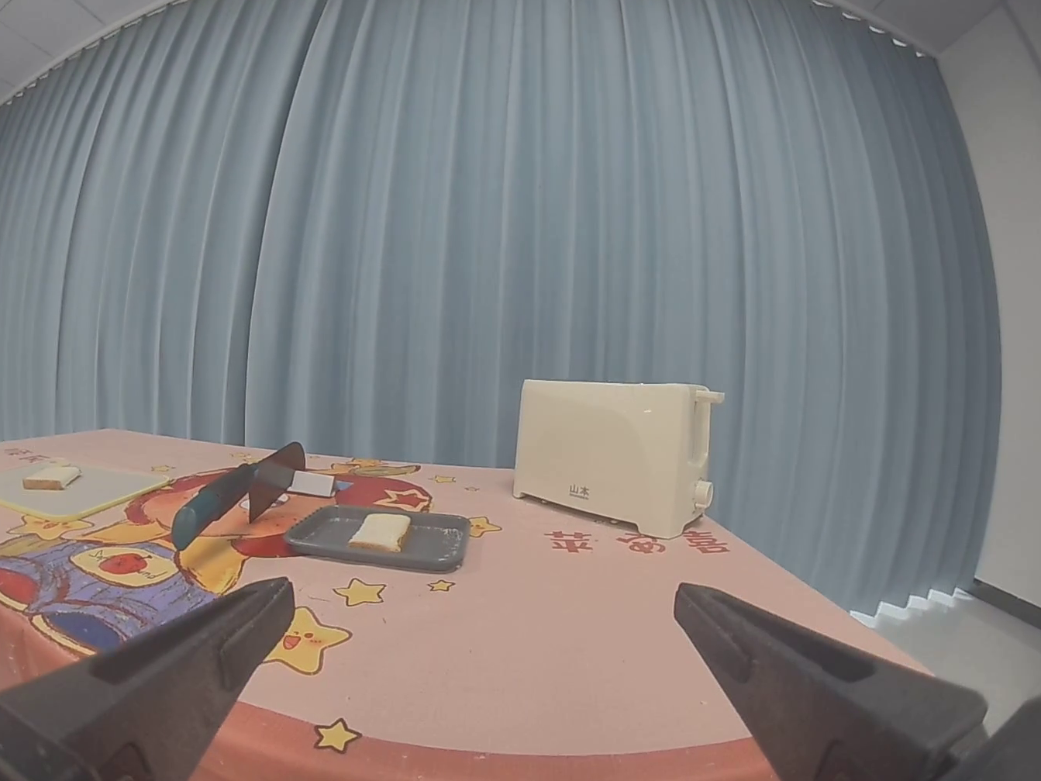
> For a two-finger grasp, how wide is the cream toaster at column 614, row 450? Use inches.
About 5.8 inches across.
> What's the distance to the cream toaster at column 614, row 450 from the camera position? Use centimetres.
Close to 42.0 centimetres.
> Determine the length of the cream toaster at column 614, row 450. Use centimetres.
It's 23.2 centimetres long.
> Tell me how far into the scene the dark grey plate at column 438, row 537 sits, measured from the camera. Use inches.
It's about 14.6 inches away.
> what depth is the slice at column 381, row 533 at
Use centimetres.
Around 34.1 centimetres.
